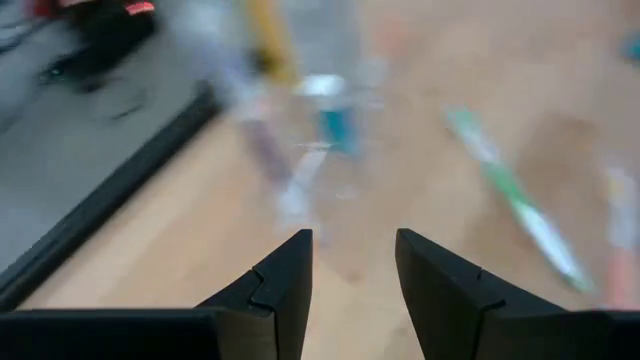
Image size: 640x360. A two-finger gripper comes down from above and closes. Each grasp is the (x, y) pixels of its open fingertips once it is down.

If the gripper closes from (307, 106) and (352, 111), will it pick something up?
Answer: Yes

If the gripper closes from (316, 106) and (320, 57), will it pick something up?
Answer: No

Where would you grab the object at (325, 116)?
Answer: [[303, 112], [355, 106]]

